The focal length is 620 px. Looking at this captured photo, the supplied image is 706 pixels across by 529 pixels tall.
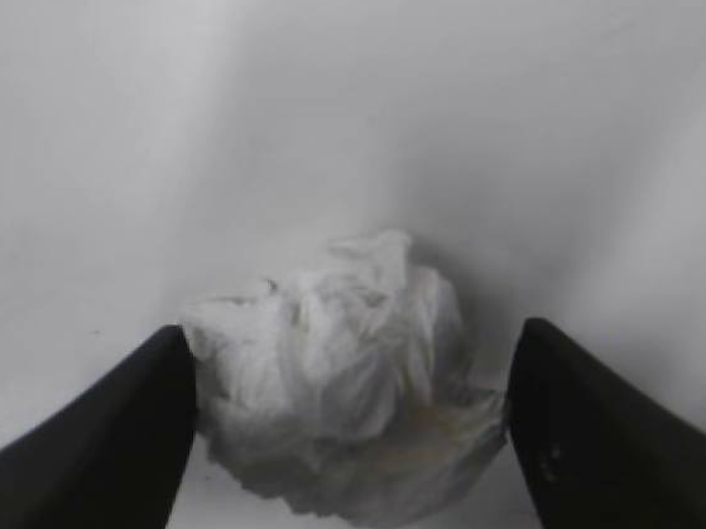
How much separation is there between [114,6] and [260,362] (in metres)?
0.07

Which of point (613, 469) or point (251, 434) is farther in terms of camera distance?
point (251, 434)

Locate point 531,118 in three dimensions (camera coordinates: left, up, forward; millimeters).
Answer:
(-33, 28, 116)

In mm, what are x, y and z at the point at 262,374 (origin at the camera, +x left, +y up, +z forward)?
(15, -18, 103)

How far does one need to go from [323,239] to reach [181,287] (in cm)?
3.1

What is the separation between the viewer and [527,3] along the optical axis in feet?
0.36

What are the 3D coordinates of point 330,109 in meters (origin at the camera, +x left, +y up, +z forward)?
(0.004, 0.029, 0.115)

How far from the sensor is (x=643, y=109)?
11.5 centimetres

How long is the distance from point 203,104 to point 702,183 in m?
0.10

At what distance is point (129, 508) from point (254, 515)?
0.06m

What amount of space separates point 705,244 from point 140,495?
11.4 cm

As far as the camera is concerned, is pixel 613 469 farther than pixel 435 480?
No

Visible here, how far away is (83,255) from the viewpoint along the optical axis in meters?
0.12

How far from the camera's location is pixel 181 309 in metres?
0.13

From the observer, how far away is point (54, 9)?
0.11 m

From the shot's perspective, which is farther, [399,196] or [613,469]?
[399,196]

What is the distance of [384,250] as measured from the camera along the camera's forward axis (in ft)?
0.37

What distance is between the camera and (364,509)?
0.10m

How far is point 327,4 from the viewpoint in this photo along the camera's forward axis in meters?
0.11

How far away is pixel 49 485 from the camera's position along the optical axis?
0.07 meters

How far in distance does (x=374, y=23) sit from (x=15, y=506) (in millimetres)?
90
